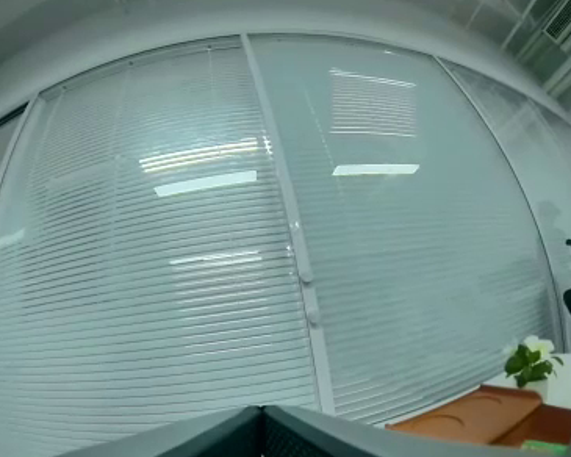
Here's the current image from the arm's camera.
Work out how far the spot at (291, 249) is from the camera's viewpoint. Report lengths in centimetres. 58.9 cm
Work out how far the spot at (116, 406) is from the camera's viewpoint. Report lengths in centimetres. 36.7 cm
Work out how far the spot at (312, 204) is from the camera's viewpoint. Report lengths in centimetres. 65.2 cm
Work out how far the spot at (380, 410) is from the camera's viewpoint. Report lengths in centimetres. 45.4 cm
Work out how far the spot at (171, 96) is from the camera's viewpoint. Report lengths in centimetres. 79.9 cm
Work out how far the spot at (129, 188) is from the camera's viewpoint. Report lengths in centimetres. 61.7 cm
